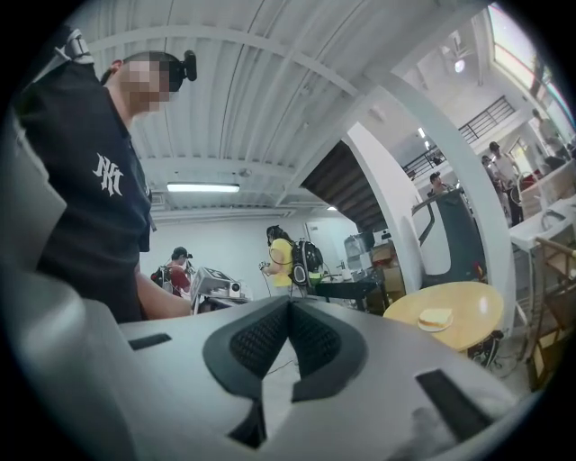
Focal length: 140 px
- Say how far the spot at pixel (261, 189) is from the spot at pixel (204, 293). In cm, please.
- 290.6 cm
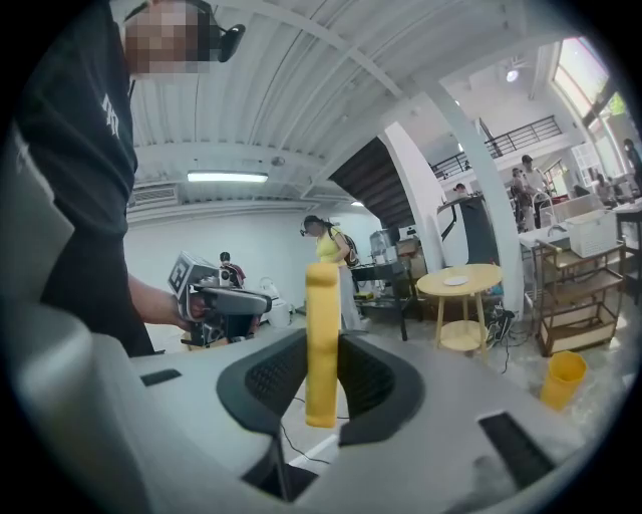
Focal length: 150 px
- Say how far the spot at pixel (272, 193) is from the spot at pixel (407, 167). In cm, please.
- 283.2 cm
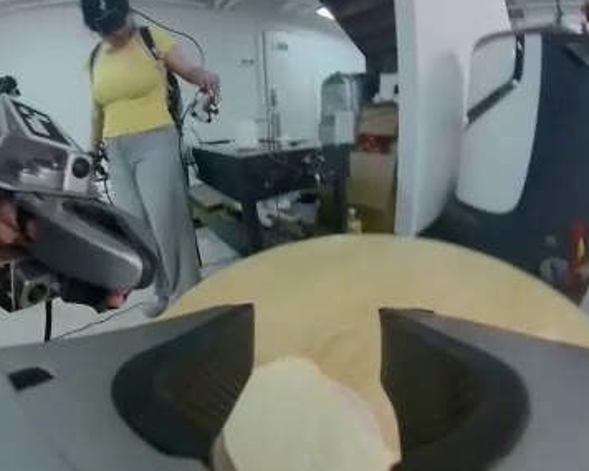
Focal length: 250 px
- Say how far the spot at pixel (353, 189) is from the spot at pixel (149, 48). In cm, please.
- 107.8 cm
